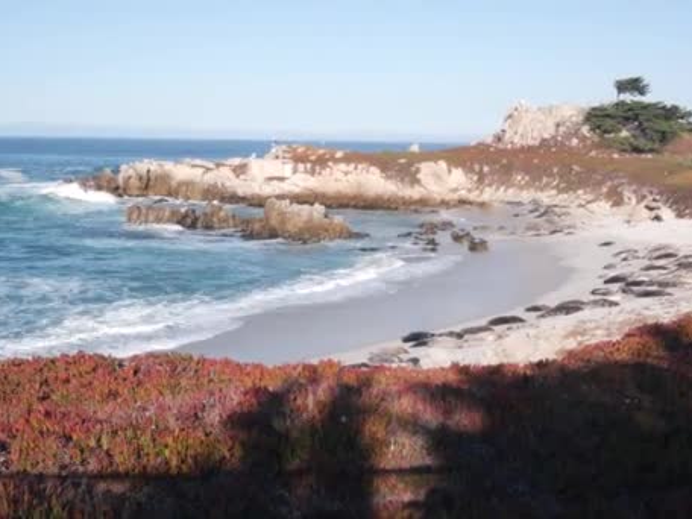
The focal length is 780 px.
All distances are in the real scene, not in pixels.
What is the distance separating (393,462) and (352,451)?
34 centimetres

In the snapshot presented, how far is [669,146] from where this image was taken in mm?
75144

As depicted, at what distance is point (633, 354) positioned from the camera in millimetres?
9689

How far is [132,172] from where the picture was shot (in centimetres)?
6737

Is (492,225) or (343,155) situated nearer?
(492,225)

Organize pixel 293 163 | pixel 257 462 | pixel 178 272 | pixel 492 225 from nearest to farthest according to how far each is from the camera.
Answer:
pixel 257 462 → pixel 178 272 → pixel 492 225 → pixel 293 163

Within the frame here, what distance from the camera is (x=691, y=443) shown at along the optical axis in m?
6.21

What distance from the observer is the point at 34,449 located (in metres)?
5.79

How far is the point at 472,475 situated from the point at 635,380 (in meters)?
3.06

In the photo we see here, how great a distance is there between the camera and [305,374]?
8.46 meters

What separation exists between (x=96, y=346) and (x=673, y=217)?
35591 millimetres

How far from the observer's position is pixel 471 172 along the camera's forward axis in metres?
70.5

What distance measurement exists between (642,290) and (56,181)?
68.8m

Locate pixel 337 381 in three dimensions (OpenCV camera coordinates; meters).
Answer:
(-0.08, 1.20, 7.63)

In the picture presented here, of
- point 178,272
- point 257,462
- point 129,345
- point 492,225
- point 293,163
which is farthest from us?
point 293,163

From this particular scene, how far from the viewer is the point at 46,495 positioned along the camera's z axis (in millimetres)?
4929

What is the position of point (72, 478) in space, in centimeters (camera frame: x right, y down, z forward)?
(-185, 148, 528)

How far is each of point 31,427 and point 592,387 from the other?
515 centimetres

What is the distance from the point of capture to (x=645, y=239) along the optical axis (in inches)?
1435

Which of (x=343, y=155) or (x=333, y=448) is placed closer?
(x=333, y=448)

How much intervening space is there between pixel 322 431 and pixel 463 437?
3.81 ft

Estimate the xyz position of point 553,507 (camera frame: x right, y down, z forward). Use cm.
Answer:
(139, 166, 517)

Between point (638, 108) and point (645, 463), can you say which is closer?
point (645, 463)
